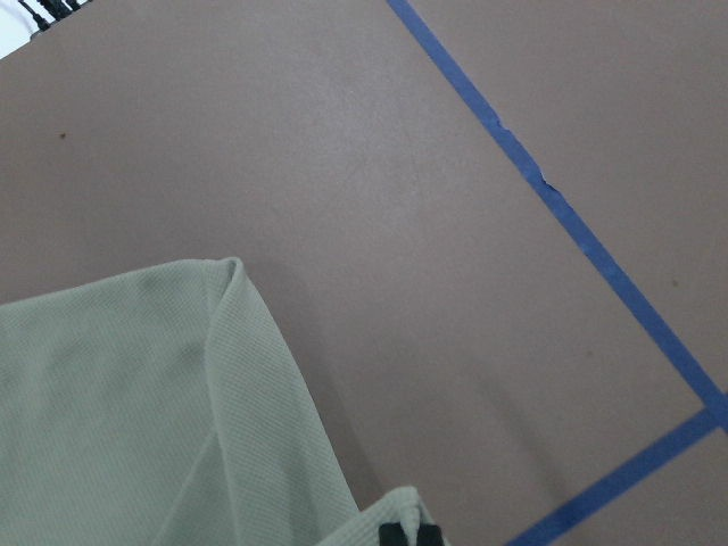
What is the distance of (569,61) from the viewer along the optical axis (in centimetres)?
29.6

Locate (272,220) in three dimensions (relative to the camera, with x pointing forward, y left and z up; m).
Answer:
(0.293, 0.052, 0.029)

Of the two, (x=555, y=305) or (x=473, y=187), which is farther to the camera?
(x=473, y=187)

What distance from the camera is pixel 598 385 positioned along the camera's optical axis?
0.251m

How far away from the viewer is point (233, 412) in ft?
0.844

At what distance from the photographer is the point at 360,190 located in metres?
0.291

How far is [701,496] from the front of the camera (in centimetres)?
23.4

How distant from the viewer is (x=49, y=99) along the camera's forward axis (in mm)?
331

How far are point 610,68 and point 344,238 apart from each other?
0.175 meters

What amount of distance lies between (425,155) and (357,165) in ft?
0.126

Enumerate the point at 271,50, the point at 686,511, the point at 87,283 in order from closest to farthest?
the point at 686,511 < the point at 87,283 < the point at 271,50

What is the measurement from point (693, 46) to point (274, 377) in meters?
0.289

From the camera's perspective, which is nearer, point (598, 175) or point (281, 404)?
point (281, 404)

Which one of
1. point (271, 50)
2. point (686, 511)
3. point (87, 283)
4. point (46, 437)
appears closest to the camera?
point (686, 511)

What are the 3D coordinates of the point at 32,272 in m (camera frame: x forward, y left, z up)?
(0.301, 0.191, -0.001)

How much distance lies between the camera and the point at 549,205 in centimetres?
27.6

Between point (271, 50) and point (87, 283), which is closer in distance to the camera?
point (87, 283)

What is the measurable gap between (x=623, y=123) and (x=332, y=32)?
17.6 centimetres

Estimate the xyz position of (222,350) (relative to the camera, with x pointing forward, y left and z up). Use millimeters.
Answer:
(262, 71, -40)

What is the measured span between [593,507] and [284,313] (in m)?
0.173

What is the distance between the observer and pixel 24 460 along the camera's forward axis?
0.891 feet

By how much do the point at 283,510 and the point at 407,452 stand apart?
64 mm

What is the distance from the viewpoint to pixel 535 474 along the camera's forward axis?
0.244m
